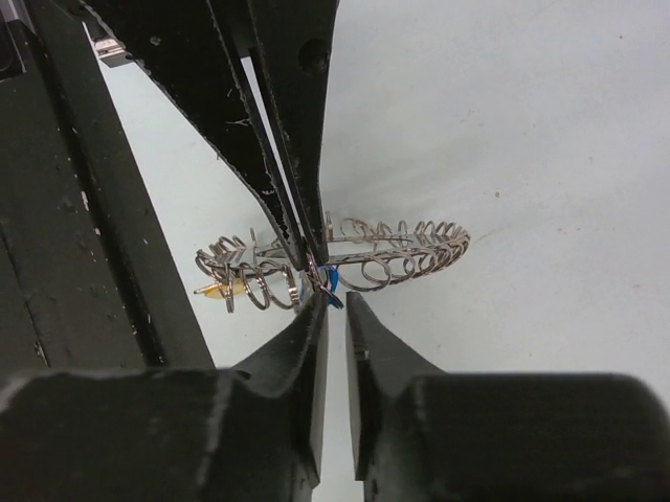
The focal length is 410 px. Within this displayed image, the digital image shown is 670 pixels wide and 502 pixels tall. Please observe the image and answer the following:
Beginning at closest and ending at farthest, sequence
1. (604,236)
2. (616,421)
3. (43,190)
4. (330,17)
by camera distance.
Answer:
1. (616,421)
2. (330,17)
3. (43,190)
4. (604,236)

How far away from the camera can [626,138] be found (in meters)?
0.34

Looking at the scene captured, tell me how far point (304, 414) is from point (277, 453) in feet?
0.07

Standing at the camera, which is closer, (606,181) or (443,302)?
(443,302)

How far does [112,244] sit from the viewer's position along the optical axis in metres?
0.30

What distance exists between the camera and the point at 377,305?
306mm

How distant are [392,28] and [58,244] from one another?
30.6 centimetres

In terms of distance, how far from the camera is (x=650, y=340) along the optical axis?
31.7cm

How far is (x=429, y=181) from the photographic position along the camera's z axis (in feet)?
1.05

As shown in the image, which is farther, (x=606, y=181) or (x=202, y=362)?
(x=606, y=181)

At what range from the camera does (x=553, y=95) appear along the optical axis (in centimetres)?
33.7

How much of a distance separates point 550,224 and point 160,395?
34.4cm

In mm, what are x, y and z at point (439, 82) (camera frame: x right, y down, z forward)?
(81, -140, 331)

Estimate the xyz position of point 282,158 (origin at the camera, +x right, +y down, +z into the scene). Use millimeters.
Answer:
(-17, -28, 120)

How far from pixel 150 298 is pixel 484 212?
0.26 meters

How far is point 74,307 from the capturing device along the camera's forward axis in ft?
0.94

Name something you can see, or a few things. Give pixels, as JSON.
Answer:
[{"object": "blue-headed key", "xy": [332, 278]}, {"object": "yellow-headed key", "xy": [224, 292]}]

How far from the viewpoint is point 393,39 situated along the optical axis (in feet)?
1.09
